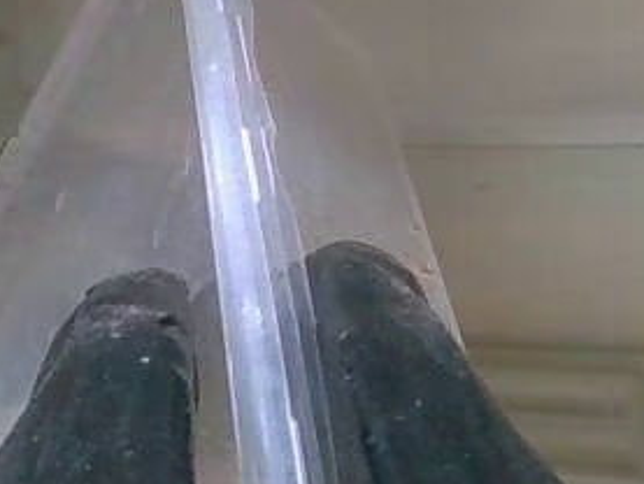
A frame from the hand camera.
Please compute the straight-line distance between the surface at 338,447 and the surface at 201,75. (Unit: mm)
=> 52 mm
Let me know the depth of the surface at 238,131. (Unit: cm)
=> 10.1 cm
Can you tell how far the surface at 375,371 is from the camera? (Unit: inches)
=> 2.9 in
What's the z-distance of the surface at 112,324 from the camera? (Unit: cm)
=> 7.5 cm
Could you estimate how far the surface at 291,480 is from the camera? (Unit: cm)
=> 7.4 cm
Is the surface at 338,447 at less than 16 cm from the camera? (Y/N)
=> Y
